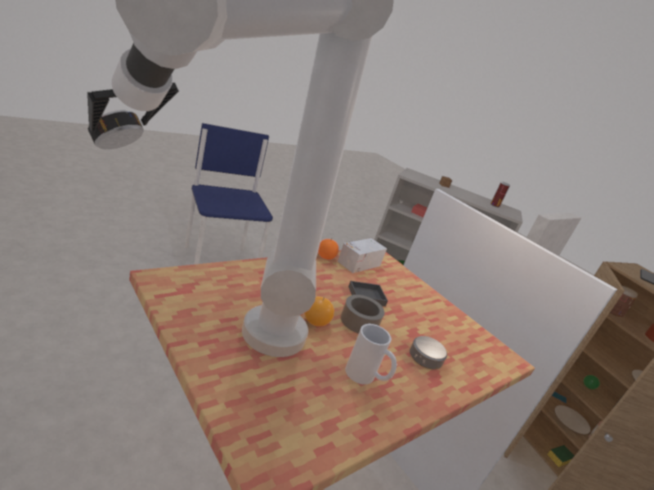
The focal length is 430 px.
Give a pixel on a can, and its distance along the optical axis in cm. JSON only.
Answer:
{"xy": [427, 352], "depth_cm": 99.5}

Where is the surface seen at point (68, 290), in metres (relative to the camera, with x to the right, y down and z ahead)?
(-1.335, 0.234, 2.202)

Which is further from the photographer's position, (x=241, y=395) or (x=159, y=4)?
(x=241, y=395)

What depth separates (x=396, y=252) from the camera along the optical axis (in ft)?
9.007

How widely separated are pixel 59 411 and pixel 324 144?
1.567 m

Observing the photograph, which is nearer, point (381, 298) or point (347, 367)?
point (347, 367)

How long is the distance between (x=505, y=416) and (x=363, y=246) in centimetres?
75.5

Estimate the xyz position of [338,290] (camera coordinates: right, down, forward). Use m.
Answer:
(0.031, 0.127, 1.195)

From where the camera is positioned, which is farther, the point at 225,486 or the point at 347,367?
the point at 225,486

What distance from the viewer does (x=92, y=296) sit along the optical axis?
221.5 cm

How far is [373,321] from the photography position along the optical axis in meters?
1.030

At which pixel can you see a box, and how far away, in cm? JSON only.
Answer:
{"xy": [361, 255], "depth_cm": 128.8}

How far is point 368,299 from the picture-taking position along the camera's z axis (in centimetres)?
110.4

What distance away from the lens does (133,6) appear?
0.452 metres

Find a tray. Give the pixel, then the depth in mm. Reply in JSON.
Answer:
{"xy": [369, 291], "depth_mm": 1230}

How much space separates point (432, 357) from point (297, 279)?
393mm

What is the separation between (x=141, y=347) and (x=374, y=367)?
4.931 ft

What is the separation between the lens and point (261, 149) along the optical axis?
273.6cm

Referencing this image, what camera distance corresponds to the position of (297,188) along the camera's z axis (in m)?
0.762

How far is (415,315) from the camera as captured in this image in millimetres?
1193
